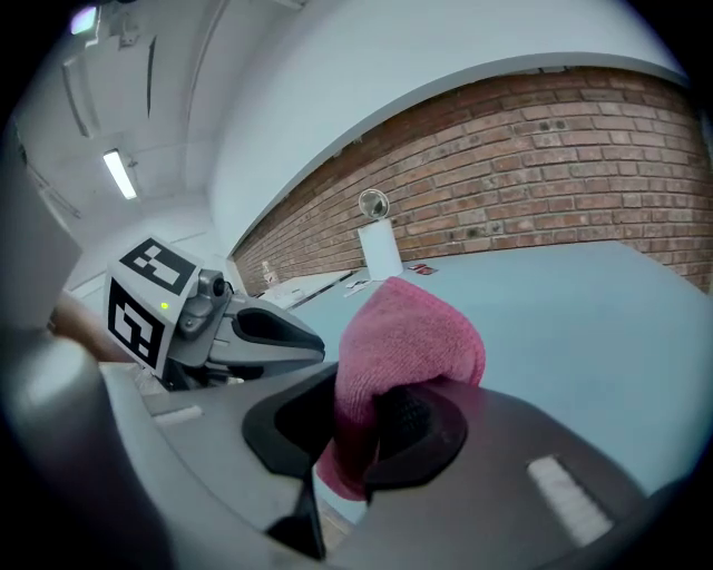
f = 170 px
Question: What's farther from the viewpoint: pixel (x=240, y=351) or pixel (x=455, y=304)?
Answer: pixel (x=455, y=304)

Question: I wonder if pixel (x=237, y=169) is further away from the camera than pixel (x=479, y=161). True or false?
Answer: true

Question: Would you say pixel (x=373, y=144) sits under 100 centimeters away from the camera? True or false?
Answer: true

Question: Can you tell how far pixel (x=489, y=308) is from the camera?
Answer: around 27.6 centimeters

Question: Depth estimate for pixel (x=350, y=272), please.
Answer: around 106.3 centimeters

